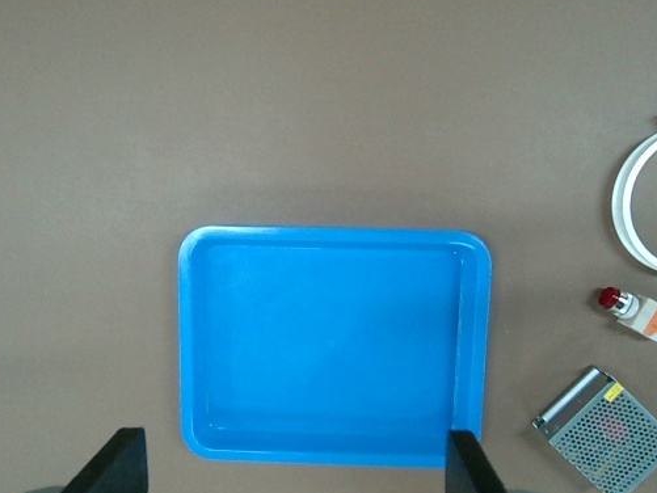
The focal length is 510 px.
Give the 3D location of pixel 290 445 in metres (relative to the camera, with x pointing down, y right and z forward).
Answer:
(0.228, -0.044, 0.572)

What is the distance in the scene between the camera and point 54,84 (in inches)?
22.25

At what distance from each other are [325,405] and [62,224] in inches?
14.43

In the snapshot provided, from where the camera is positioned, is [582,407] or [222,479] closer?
[582,407]

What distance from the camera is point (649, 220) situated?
1.846 ft

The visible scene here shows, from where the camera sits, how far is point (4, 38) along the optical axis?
562 millimetres

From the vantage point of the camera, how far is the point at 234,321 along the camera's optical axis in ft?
1.899

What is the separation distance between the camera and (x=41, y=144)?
1.871 feet

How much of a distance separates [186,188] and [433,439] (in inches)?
15.82

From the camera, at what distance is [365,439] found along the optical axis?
1.902ft

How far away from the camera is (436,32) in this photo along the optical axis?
0.553 meters

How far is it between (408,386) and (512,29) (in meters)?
0.409

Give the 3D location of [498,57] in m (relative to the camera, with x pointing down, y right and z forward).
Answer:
(-0.204, 0.184, 0.553)

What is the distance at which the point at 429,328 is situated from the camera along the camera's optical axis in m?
0.576

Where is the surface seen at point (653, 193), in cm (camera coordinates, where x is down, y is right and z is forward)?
(-5.8, 36.0, 56.0)

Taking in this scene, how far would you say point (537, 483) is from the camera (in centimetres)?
58.9

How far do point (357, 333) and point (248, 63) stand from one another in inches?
12.68

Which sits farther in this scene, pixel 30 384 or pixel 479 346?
pixel 30 384

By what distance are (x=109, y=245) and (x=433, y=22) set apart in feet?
1.425

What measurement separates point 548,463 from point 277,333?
35.5 centimetres

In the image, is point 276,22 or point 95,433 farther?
point 95,433
